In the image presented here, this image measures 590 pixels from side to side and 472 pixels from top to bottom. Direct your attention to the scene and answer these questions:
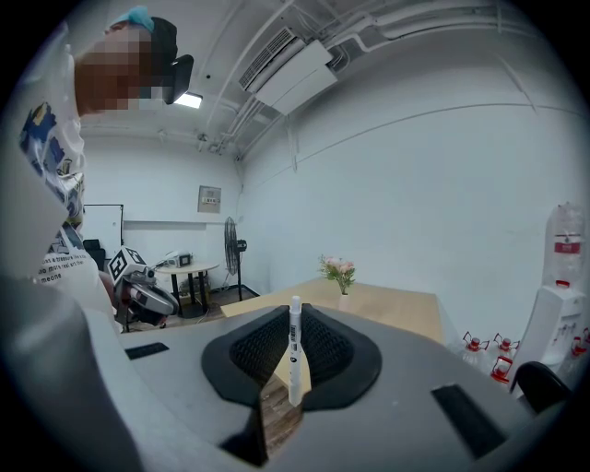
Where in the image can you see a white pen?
(295, 354)

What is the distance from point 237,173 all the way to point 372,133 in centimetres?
261.9

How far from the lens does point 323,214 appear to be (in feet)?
4.56

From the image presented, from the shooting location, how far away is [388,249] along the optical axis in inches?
37.90

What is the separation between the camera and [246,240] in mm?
2602

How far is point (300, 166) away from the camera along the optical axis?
1607mm

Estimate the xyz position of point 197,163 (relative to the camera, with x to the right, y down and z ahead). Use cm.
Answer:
(-187.7, -136.9, 213.7)

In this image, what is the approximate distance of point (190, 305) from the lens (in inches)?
68.70

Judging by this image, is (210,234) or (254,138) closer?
(254,138)

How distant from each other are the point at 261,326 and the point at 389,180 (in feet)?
4.08

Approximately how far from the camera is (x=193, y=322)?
139.4cm

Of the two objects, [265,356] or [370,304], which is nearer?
[265,356]

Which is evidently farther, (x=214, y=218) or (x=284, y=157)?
(x=214, y=218)

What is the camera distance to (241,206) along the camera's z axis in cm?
274.8

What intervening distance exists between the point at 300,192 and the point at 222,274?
7.320 ft

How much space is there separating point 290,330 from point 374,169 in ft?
4.22

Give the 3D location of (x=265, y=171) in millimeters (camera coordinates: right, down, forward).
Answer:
(-510, -1061, 2126)

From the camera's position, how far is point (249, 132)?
2082mm
